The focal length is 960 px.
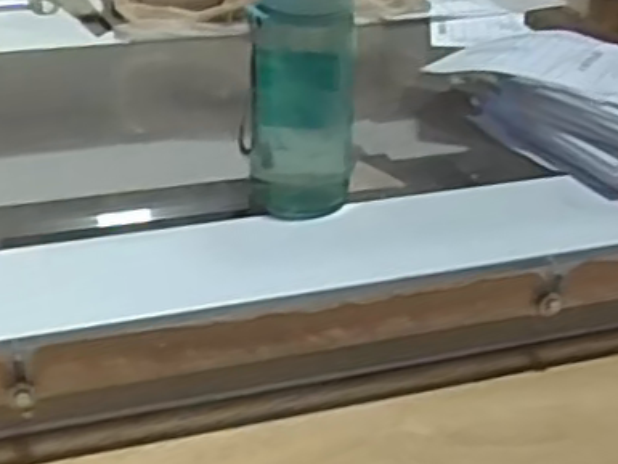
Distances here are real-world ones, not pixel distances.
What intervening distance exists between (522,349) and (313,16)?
299 millimetres

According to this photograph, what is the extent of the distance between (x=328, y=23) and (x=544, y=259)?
227mm

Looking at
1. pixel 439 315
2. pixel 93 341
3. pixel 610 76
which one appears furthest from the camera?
pixel 610 76

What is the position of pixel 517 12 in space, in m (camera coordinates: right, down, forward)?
(0.215, -0.226, 0.995)

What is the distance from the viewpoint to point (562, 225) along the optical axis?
738mm

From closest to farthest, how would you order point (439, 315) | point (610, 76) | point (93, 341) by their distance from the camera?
point (93, 341)
point (439, 315)
point (610, 76)

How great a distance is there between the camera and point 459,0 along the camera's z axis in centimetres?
104.8

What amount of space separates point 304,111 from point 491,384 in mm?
246

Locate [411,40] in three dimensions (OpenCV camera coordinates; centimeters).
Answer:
(10.6, -19.8, 100.0)

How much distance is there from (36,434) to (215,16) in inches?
19.35

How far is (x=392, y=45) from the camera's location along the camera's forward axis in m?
1.033

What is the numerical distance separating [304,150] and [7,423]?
0.269m

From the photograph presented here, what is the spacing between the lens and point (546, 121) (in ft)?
2.553

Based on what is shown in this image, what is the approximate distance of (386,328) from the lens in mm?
669

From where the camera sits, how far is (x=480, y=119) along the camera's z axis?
84.3cm

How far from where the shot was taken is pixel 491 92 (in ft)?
2.677

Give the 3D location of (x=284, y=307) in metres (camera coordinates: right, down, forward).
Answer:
(-0.016, 0.049, 0.629)

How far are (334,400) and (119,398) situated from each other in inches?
6.01

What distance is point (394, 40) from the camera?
102.6 cm

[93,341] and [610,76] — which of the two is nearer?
[93,341]

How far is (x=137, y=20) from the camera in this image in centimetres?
95.0

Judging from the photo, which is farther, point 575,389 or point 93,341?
point 575,389

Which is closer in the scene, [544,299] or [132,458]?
[132,458]
